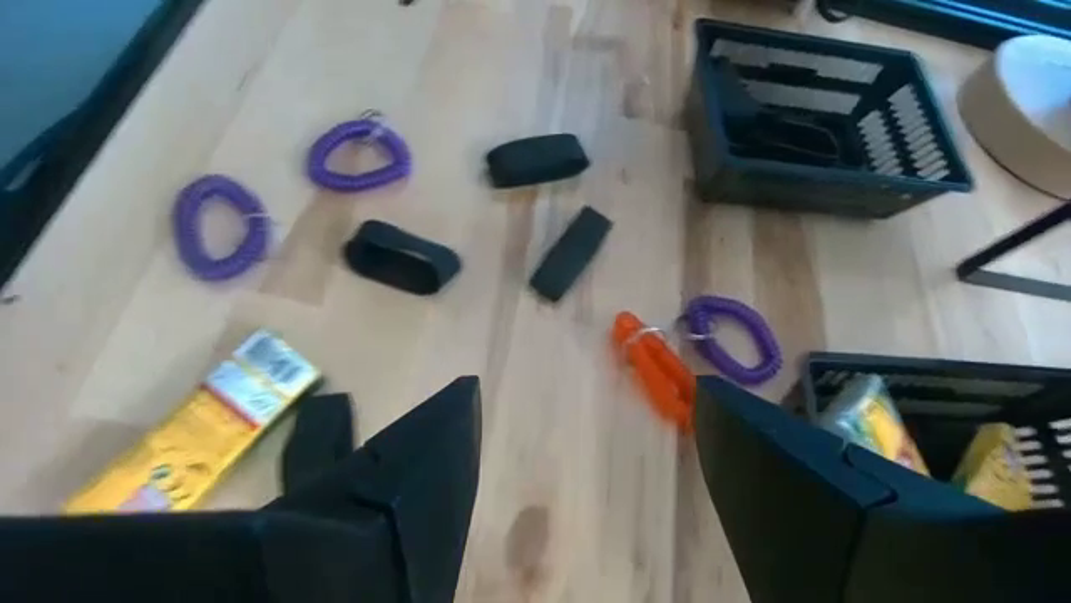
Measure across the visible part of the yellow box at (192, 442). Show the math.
True span ≈ 3.3 cm
Endpoints: (169, 416), (223, 476)
Span in the image = √((223 - 169)² + (476 - 416)²) = 81 px
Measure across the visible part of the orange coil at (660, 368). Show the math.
True span ≈ 2.5 cm
Endpoints: (637, 384), (679, 356)
Span in the image = √((679 - 637)² + (384 - 356)²) = 50 px
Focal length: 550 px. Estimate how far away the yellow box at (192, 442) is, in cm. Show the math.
Depth = focal length · true span / span in the image = 550 · 3.3 / 81 = 22.4 cm
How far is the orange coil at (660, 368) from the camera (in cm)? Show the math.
Depth = focal length · true span / span in the image = 550 · 2.5 / 50 = 27.5 cm
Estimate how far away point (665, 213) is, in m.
0.326
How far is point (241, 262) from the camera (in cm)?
25.8
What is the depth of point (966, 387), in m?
0.259
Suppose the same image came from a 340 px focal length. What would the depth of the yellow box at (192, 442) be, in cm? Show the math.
Depth = focal length · true span / span in the image = 340 · 3.3 / 81 = 13.9 cm
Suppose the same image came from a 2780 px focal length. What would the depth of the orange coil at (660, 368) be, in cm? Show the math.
Depth = focal length · true span / span in the image = 2780 · 2.5 / 50 = 139.0 cm
